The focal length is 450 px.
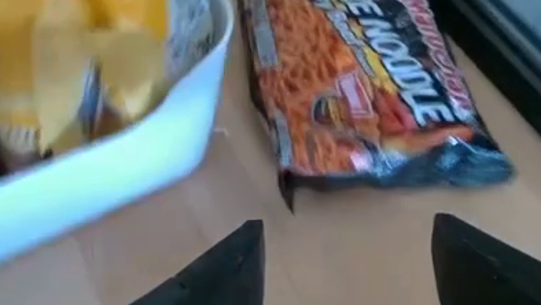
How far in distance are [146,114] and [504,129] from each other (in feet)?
0.63

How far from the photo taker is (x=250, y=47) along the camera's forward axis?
228mm

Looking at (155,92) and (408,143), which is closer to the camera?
(155,92)

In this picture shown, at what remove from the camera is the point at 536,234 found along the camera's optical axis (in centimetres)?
20.6

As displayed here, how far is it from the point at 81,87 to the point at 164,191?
80mm

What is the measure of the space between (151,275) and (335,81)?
119 millimetres

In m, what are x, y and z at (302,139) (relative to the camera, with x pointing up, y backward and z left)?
(0.006, -0.194, -0.015)

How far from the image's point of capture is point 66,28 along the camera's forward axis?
0.383ft

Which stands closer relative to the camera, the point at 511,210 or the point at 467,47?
the point at 511,210

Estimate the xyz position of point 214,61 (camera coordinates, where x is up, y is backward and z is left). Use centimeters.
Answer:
(3.1, -15.3, 1.8)

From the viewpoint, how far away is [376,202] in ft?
0.68

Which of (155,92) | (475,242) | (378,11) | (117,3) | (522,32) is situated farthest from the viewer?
(522,32)

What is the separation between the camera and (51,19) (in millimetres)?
116

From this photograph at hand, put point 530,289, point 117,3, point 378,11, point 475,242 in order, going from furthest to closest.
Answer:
point 378,11 > point 117,3 > point 475,242 > point 530,289

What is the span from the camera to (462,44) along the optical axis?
0.871 ft

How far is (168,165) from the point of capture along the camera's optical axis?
189 mm

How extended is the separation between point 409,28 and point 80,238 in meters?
0.19

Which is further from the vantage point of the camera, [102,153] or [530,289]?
[102,153]

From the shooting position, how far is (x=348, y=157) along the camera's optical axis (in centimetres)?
19.1

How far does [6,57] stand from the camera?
121 millimetres

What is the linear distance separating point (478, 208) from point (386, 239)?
52mm

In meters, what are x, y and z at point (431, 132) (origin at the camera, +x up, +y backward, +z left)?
(0.009, -0.198, -0.074)

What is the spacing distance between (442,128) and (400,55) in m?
0.04
